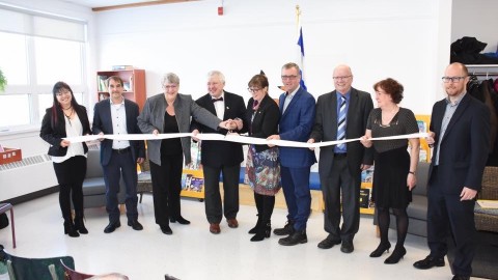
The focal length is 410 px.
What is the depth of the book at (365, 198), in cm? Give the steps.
Edges: (364, 188), (364, 208)
Actual span ≈ 24.7 cm
Apparent span = 208 - 188 = 20 px
Depth = focal length × actual span / apparent span = 410 × 24.7 / 20 = 506.4 cm
